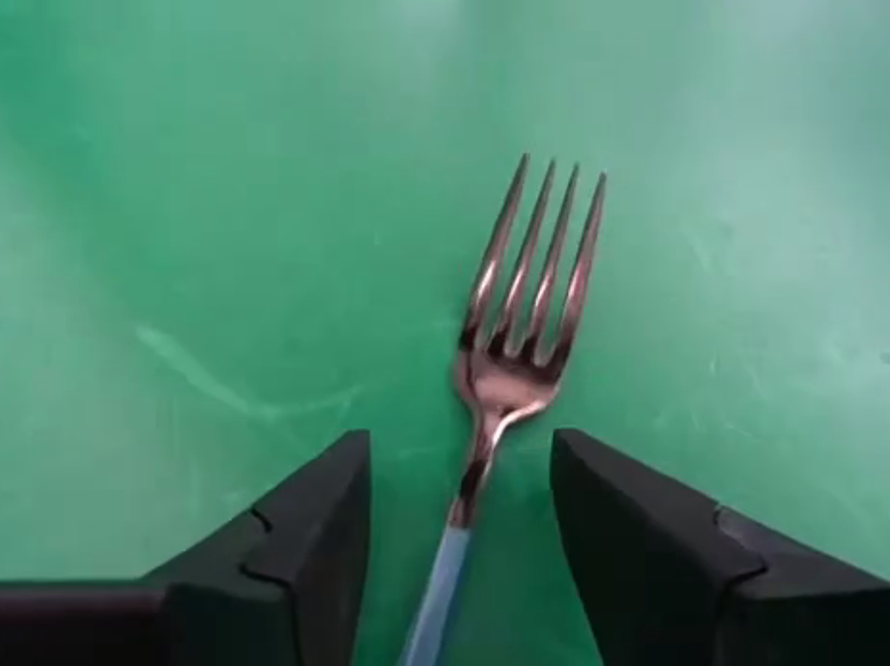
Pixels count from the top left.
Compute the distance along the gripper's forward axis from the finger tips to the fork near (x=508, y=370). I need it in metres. 0.012 metres
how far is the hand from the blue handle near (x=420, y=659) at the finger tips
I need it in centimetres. 3.3 centimetres
